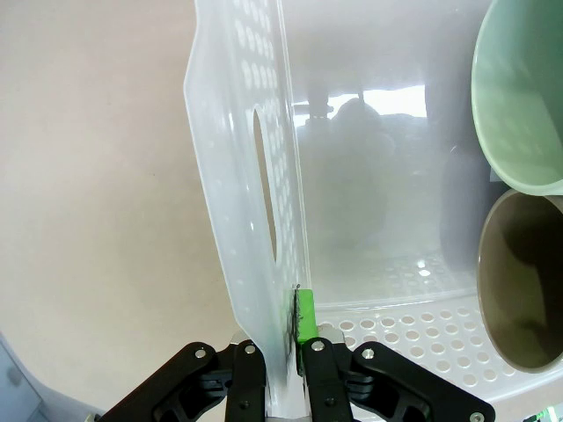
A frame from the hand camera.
**Question:** What's the distance from my viewpoint to point x=447, y=238? [inches] Roughly is fine.
**Answer:** 7 in

**Question:** How far is the basket at x=237, y=175 to point x=482, y=154? [inches] Roughly is fine.
**Answer:** 6 in

**Question:** Camera-wise, point x=344, y=64 or the basket at x=237, y=175, which is closer?
**Answer:** the basket at x=237, y=175

